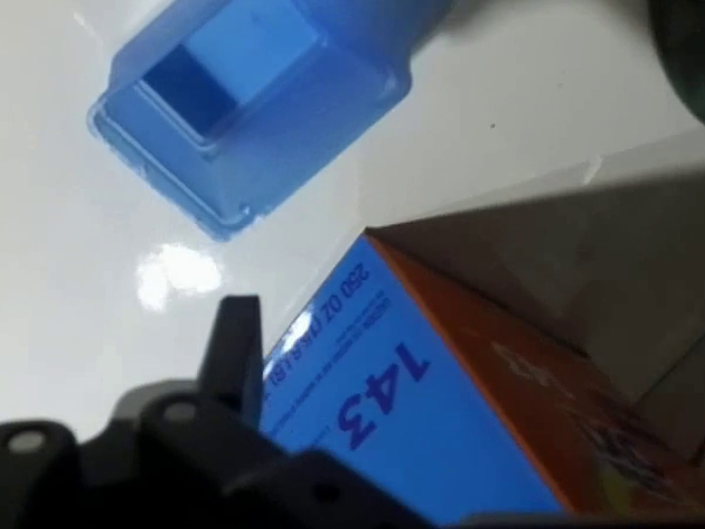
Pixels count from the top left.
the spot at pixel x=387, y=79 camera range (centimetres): 29.5
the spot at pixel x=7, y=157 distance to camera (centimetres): 27.4
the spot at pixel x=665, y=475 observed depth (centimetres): 31.6
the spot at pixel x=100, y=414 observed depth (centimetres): 34.9
